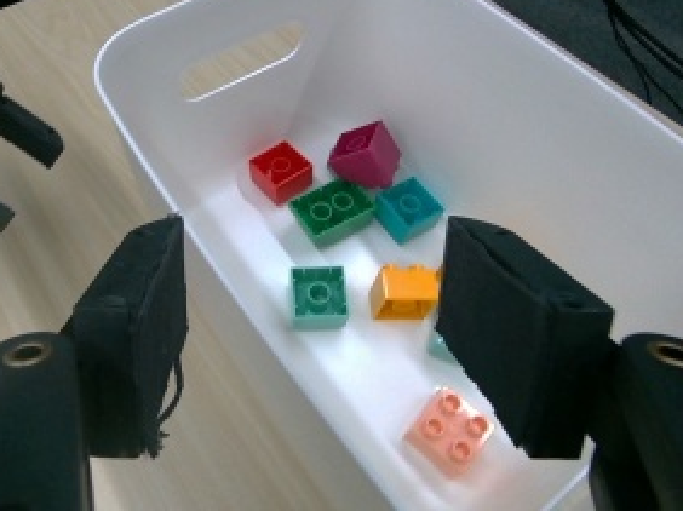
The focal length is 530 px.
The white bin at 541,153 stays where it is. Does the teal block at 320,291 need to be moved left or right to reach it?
Right
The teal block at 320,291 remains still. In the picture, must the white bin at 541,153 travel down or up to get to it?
Down
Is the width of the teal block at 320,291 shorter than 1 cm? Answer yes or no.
No
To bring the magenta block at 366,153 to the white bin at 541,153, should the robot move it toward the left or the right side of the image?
Right
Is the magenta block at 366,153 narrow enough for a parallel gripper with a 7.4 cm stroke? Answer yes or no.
Yes
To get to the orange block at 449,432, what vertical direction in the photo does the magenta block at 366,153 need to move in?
Down
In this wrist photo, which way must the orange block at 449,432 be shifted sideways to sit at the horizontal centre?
Left
